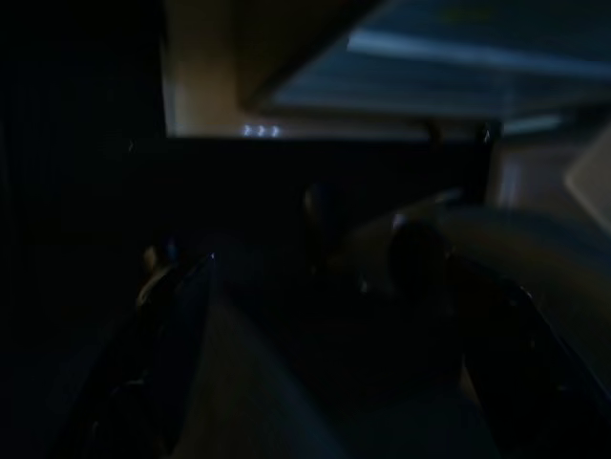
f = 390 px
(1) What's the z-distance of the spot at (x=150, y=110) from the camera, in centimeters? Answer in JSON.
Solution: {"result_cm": 57.4}
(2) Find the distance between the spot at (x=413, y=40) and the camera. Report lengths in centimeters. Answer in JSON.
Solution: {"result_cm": 37.4}
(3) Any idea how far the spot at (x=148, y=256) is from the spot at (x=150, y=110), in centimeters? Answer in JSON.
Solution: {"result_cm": 21.8}
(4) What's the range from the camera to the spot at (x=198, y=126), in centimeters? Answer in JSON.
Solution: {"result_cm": 60.5}
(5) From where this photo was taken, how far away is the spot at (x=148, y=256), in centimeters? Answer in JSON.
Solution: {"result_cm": 58.7}
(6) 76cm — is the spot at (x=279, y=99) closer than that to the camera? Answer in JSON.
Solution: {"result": true}
